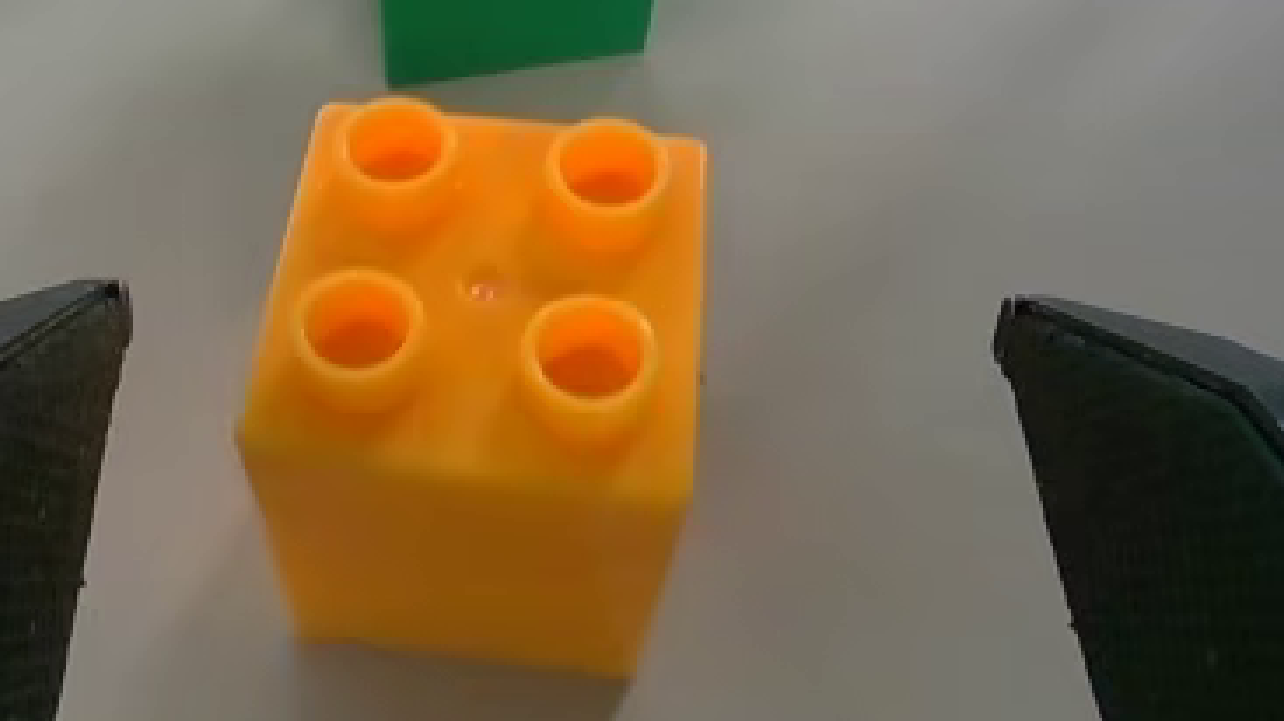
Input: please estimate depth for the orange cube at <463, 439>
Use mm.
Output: Approximately 100 mm
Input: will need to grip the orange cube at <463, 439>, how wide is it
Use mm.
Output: Approximately 33 mm
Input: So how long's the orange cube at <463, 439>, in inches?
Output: Approximately 1.8 in
